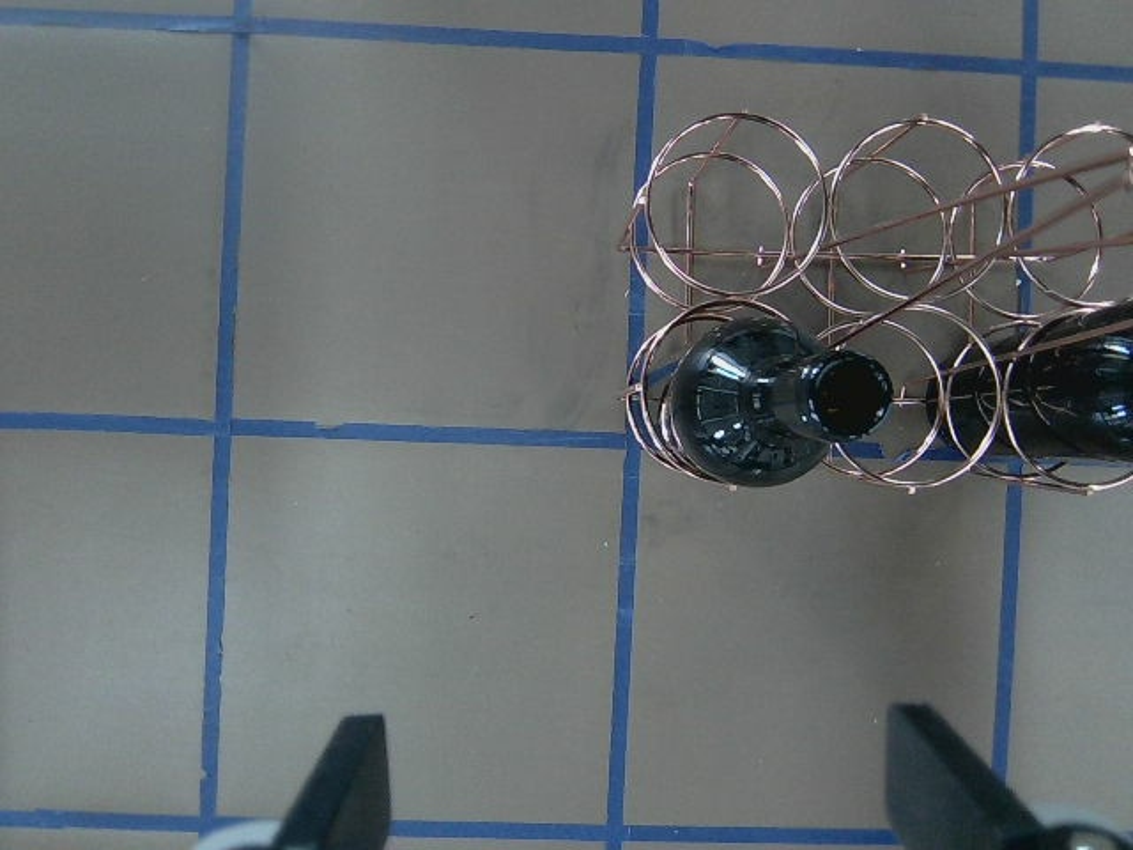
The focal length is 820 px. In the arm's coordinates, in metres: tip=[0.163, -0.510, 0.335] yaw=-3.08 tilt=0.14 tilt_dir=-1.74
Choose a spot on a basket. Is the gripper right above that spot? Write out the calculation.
Basket: at (848, 264)
Where the gripper would land: (576, 543)
Error right in the image: about 0.165 m
Error up in the image: about 0.164 m
Image right, in the arm's axes = (cos(yaw), sin(yaw)) = (cos(-3.08), sin(-3.08)) = (-0.998, -0.062)
Image up, in the arm's axes = (-sin(yaw), cos(yaw)) = (0.062, -0.998)
Move = error right * image right + error up * image up = 0.165 * (-0.998, -0.062) + 0.164 * (0.062, -0.998) = (-0.155, -0.174) m
New position = tip + move = (0.163, -0.510) + (-0.155, -0.174) = (0.008, -0.684) m
Distance to move = sqrt((-0.155)^2 + (-0.174)^2) = 0.233 m
Lined up (within 0.02 m)? 0.233 >= 0.02, so no
